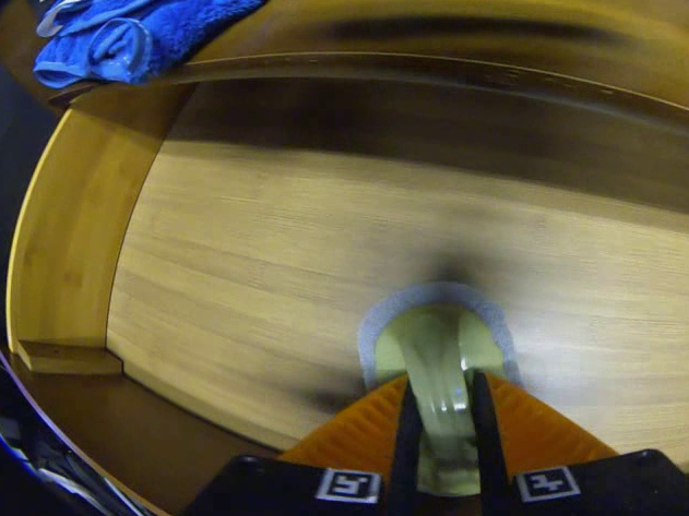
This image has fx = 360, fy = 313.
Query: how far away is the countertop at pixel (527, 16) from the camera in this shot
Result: ~7.2 cm
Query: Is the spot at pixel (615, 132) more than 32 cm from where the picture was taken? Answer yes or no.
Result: no
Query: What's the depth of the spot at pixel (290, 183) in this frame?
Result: ~22.3 cm
